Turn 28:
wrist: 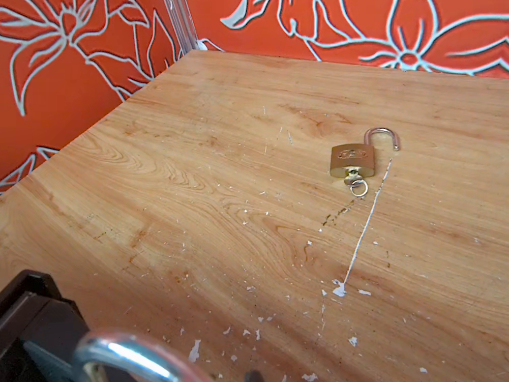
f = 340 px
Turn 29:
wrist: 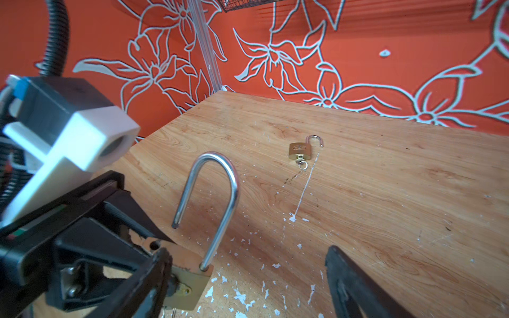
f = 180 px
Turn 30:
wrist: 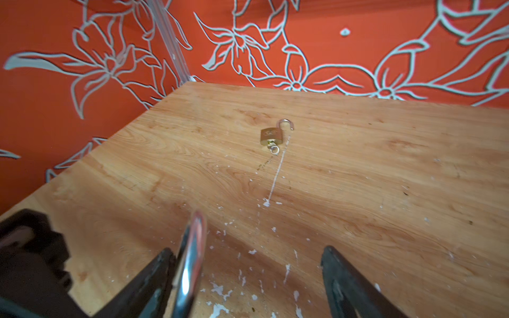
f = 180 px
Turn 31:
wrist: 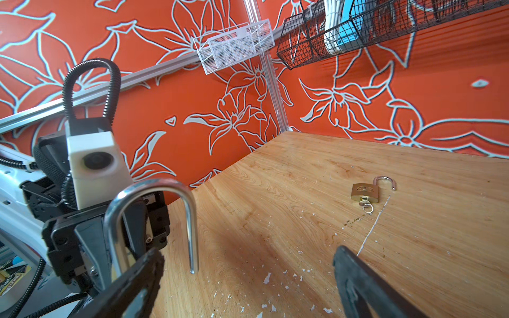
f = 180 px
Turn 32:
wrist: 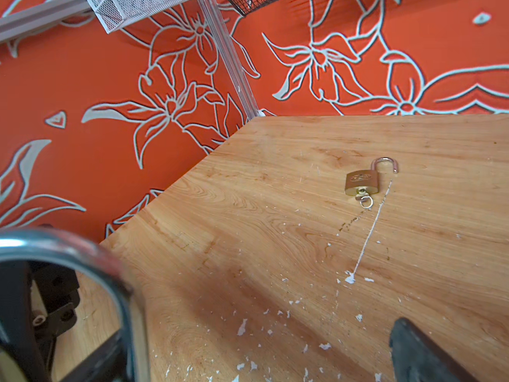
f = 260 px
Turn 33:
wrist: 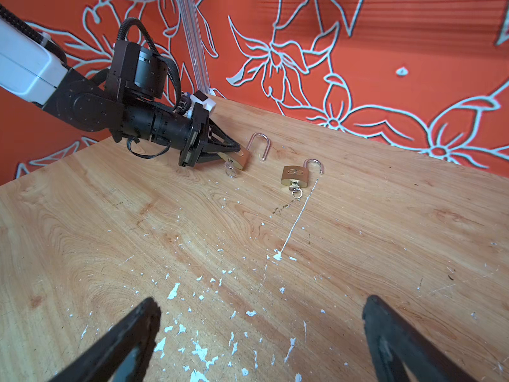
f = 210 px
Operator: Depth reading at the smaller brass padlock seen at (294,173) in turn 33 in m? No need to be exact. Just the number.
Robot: 0.40
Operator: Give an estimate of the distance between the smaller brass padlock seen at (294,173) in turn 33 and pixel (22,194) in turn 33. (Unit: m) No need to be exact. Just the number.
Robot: 0.54
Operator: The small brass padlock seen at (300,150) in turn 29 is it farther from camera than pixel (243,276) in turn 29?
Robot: Yes
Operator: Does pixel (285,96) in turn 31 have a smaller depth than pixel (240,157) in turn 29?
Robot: No
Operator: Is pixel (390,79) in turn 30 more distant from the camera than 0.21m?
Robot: Yes
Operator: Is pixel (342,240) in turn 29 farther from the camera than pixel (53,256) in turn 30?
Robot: Yes
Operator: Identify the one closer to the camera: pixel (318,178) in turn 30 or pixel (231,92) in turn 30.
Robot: pixel (318,178) in turn 30
